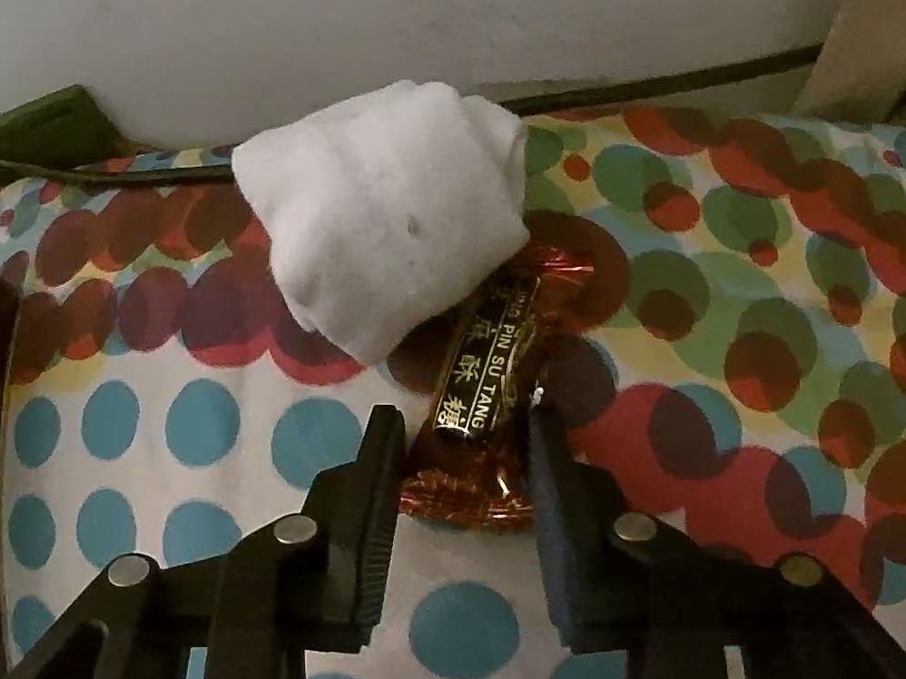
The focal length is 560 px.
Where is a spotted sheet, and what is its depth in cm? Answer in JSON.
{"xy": [881, 350], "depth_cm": 12.3}
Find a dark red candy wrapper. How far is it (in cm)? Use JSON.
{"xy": [467, 452], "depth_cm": 11.1}
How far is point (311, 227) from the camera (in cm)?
10.3
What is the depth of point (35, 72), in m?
0.16
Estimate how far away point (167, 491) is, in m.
0.12
